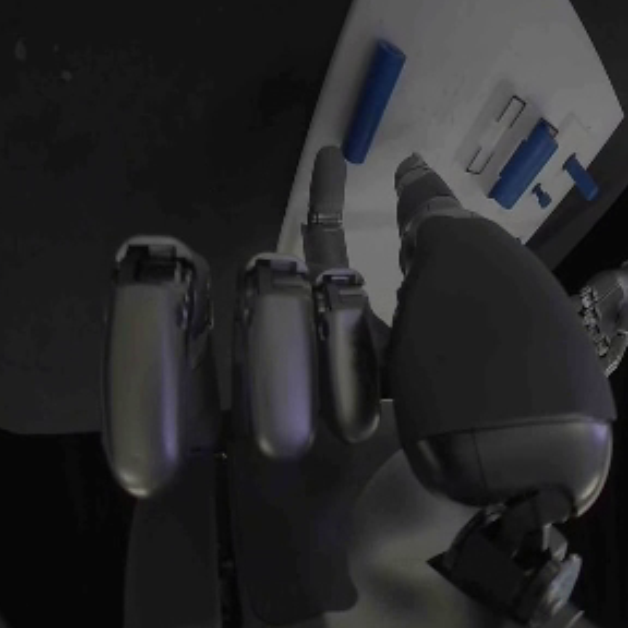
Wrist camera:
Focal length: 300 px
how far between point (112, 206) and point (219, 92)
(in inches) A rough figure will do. About 3 in.
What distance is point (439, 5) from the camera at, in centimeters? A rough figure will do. About 9 cm.
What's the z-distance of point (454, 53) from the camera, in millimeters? About 115 mm.
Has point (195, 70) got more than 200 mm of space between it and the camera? No.
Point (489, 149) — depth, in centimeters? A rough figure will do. About 17 cm.
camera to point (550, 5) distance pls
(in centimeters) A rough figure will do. About 9 cm.
